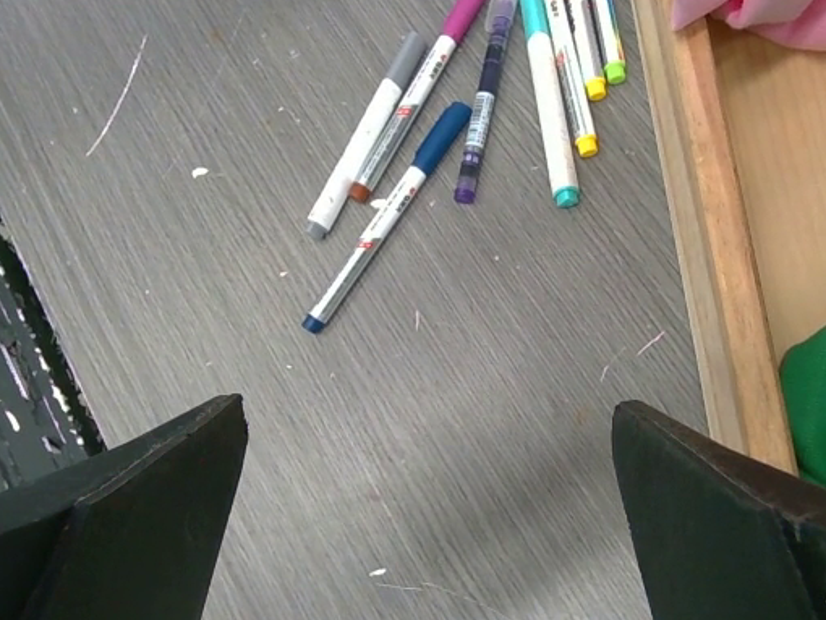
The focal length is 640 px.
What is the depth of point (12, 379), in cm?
34.8
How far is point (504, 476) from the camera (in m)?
0.304
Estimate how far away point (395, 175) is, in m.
0.336
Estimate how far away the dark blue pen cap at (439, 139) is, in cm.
33.2
